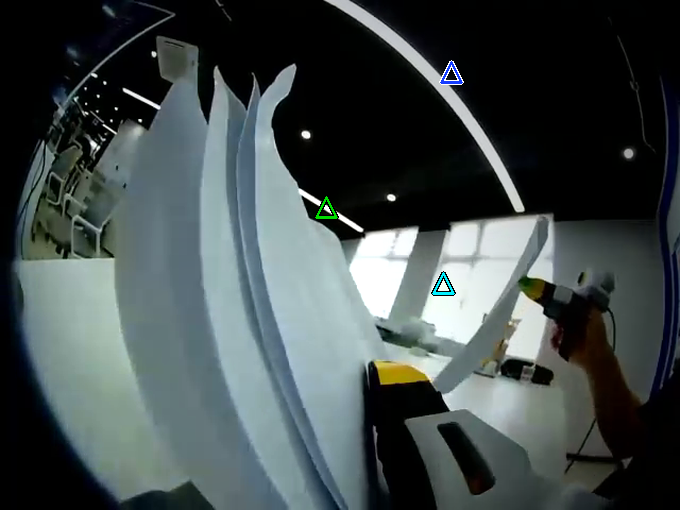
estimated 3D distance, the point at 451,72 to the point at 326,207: 3.53 meters
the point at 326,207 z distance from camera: 4.52 meters
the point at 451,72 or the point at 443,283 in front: The point at 451,72
